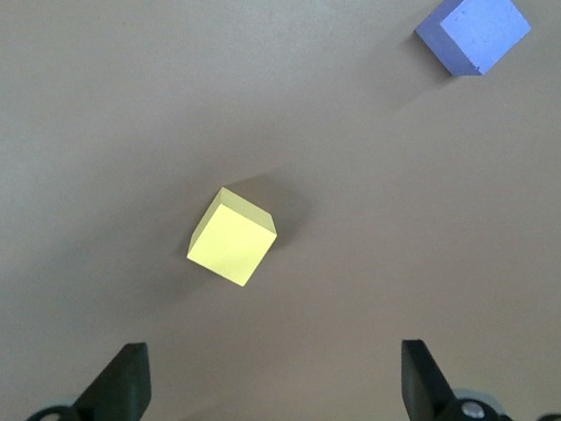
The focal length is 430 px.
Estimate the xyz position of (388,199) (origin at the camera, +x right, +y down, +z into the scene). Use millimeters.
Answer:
(117, -12, 456)

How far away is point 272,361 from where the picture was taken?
20.02 inches

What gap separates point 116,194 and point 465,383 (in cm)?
47.7

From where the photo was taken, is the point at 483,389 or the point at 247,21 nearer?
the point at 247,21

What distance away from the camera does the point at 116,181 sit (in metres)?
0.430

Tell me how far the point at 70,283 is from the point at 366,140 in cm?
34.0

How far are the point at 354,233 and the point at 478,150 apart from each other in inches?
6.33

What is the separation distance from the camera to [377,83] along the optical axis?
0.417m

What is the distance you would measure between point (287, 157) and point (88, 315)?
27.1cm

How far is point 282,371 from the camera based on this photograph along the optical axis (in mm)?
514

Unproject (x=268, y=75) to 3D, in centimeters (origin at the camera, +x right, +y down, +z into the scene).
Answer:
(-1.1, -12.9, 40.7)

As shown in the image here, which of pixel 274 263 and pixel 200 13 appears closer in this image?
pixel 200 13

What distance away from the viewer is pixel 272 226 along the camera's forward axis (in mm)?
412

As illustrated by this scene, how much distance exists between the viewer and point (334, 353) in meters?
0.512

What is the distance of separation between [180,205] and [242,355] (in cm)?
19.0

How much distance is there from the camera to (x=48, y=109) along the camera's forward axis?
1.324 feet

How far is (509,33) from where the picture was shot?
35.2cm

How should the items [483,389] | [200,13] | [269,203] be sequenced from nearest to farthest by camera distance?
[200,13] → [269,203] → [483,389]

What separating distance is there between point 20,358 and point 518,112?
1.953 feet

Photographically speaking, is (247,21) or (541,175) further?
(541,175)

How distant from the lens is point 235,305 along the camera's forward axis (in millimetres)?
482

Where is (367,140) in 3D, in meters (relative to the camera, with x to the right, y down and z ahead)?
(0.090, -0.072, 0.434)

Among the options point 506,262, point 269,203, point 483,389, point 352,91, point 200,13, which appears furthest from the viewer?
point 483,389
